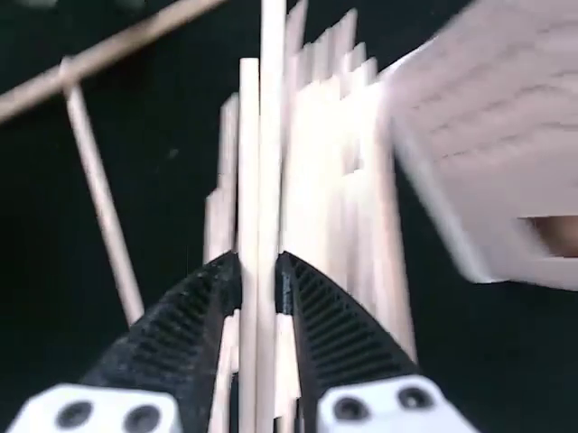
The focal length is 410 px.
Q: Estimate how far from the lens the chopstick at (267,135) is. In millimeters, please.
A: 134 mm
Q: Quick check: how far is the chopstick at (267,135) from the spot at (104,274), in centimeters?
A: 11.8 cm
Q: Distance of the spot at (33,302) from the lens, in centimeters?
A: 19.4 cm
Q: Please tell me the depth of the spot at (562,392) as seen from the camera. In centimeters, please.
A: 24.3 cm
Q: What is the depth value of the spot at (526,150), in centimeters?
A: 16.1 cm
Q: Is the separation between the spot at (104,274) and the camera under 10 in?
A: yep
